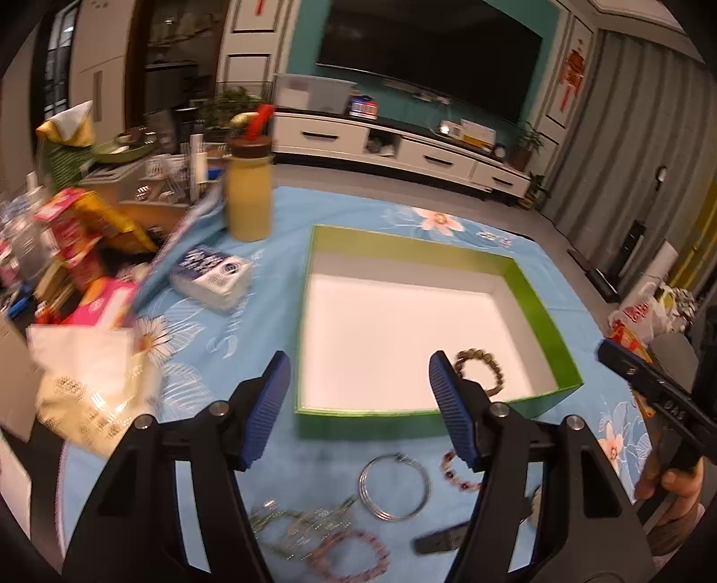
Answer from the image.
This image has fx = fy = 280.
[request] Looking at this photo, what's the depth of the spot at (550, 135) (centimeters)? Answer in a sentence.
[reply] The distance between the camera and the spot at (550, 135) comes out to 185.6 cm.
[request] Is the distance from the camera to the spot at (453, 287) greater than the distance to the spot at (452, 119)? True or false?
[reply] False.
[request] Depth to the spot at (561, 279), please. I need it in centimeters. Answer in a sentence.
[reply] The depth of the spot at (561, 279) is 50.1 cm.
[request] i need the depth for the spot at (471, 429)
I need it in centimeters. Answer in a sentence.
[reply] The depth of the spot at (471, 429) is 6.7 cm.
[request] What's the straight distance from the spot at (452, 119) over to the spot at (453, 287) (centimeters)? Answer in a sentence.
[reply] The direct distance between the spot at (452, 119) and the spot at (453, 287) works out to 205.0 cm.
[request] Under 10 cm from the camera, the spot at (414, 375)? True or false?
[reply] False.
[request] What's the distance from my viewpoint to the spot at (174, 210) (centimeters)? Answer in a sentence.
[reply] The distance between the camera and the spot at (174, 210) comes out to 29.1 cm.
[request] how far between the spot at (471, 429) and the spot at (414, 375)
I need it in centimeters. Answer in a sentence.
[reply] Between the spot at (471, 429) and the spot at (414, 375), the distance is 20.5 cm.
